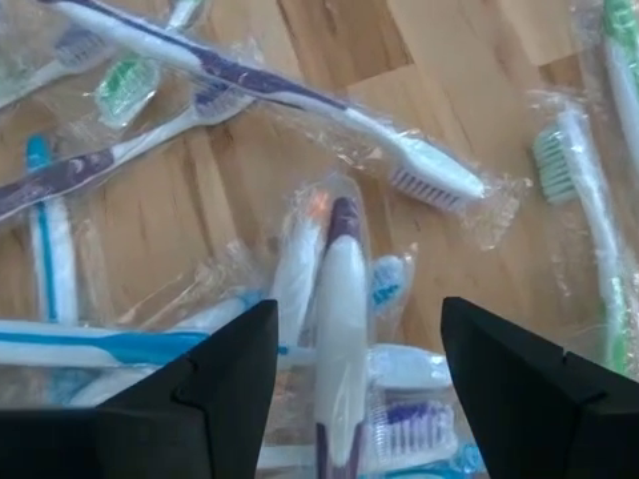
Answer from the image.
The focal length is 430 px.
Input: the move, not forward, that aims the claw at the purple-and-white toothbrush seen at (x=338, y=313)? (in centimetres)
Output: Left: 0.7 cm, then down: 0.9 cm
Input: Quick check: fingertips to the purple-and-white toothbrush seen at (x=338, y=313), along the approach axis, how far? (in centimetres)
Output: 1.5 cm
